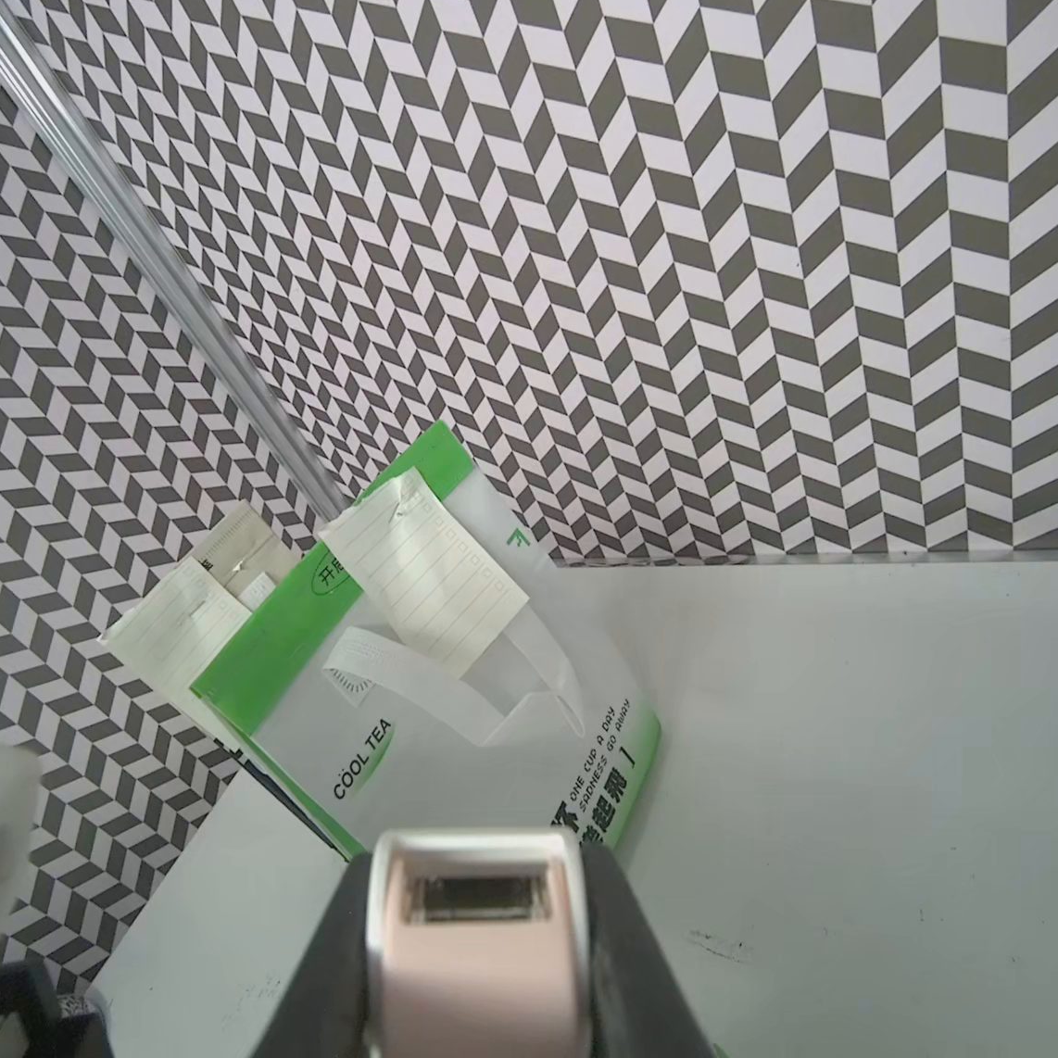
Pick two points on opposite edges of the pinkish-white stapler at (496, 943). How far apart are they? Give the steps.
Physical size ≈ 2.7 cm
Endpoints: (365, 943), (590, 943)
Size in pixels = 590 - 365 = 225 px
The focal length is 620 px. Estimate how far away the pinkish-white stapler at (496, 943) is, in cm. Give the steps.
Distance from the camera = focal length * physical size / size in pixels = 620 * 2.7 / 225 = 7.4 cm
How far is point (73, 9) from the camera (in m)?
0.51
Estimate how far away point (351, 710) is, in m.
0.31
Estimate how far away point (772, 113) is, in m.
0.33
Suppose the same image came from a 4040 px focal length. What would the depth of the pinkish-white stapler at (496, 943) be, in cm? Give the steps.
Distance from the camera = focal length * physical size / size in pixels = 4040 * 2.7 / 225 = 48.5 cm
